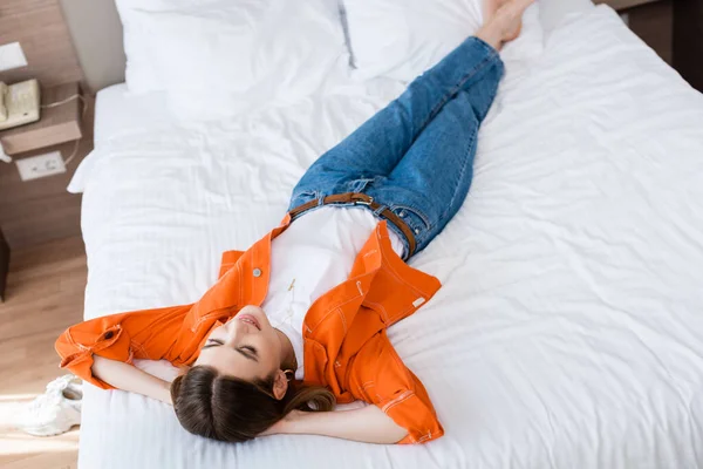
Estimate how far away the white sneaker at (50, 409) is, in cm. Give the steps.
Edges: (19, 415), (80, 415)
Real size across the view ~ 16.7 cm
Apparent size = 80 - 19 = 61 px
Focal length ~ 750 px
Depth = focal length * real size / apparent size = 750 * 16.7 / 61 = 205.3 cm
